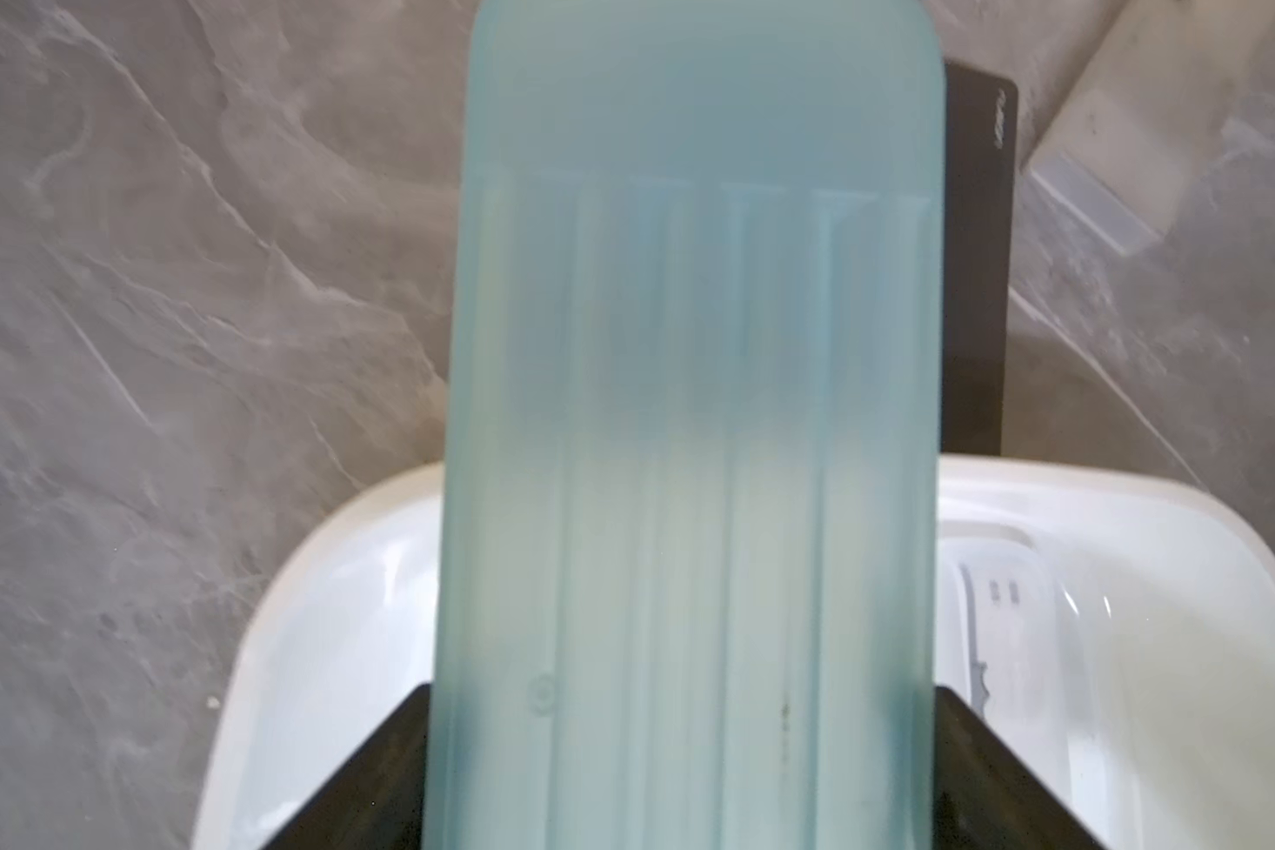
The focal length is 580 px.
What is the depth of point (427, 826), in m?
0.076
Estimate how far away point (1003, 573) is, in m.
0.260
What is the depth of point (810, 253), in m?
0.090
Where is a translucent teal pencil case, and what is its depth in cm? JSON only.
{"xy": [680, 725], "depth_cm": 7.8}
